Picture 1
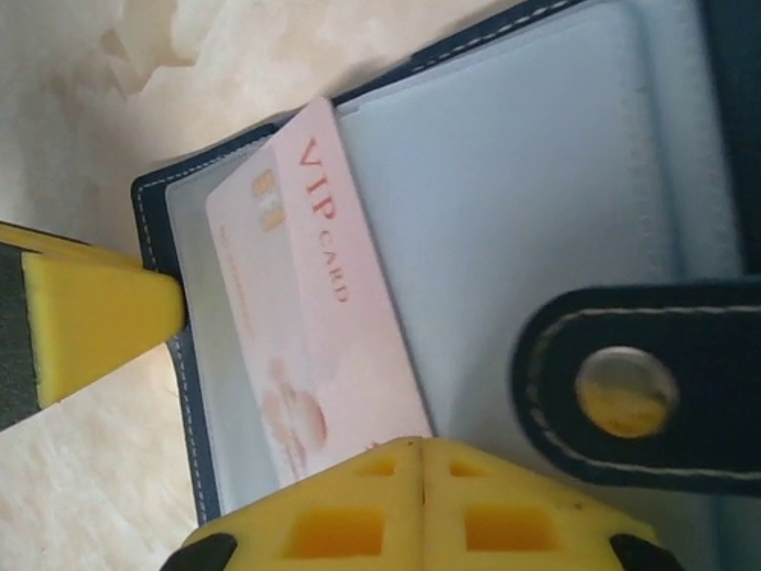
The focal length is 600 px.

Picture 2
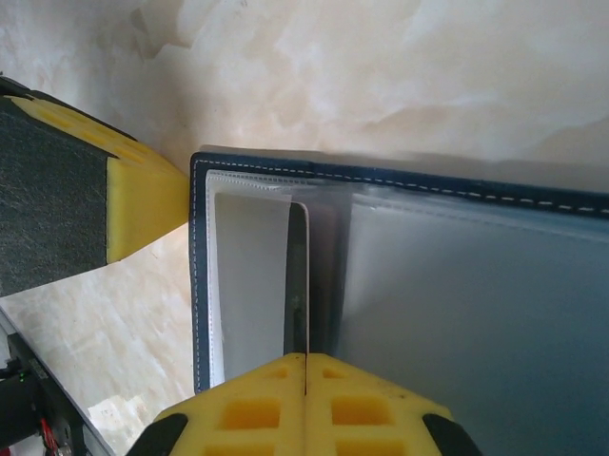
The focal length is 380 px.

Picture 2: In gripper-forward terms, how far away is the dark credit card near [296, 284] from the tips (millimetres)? Looks like 22 mm.
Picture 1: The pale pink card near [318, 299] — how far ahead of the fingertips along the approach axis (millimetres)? Around 36 mm forward.
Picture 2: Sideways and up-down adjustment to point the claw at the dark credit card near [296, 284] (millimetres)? Needs 3 mm left and 12 mm up to point at the dark credit card near [296, 284].
